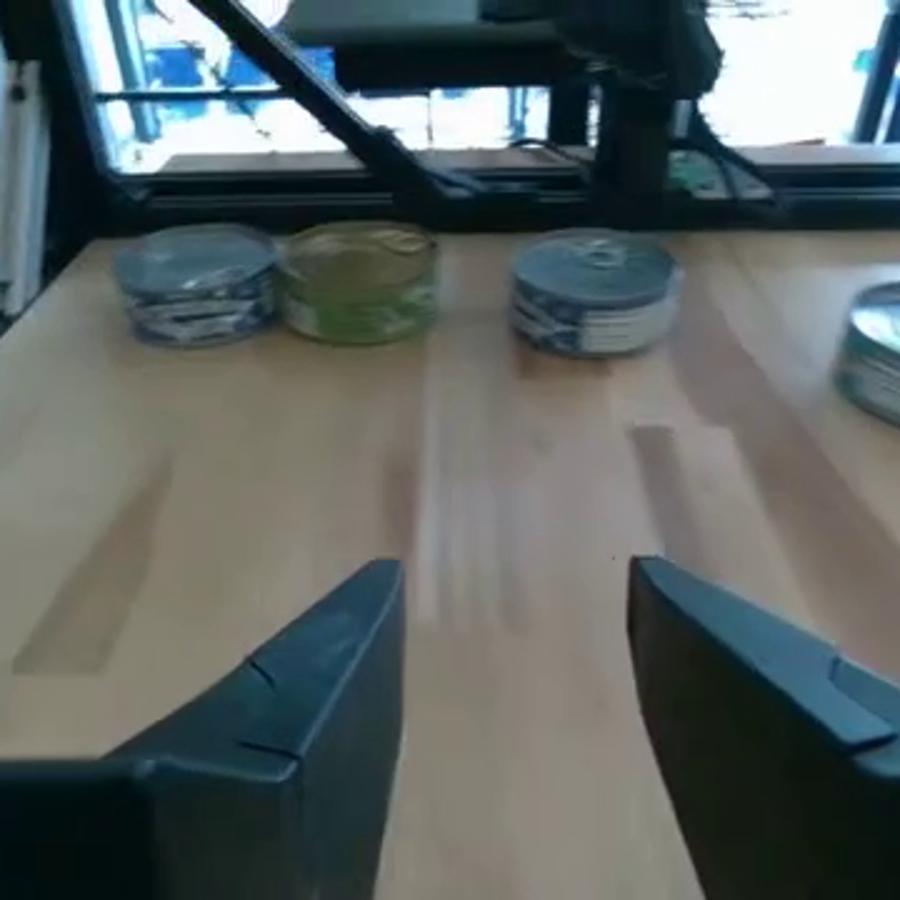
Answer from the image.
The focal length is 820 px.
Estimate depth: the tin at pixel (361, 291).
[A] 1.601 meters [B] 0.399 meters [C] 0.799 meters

B

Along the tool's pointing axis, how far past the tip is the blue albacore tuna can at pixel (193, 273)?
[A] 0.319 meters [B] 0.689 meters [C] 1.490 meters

A

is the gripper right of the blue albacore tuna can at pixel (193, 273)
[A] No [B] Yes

B

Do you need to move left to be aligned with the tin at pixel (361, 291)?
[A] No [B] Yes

B

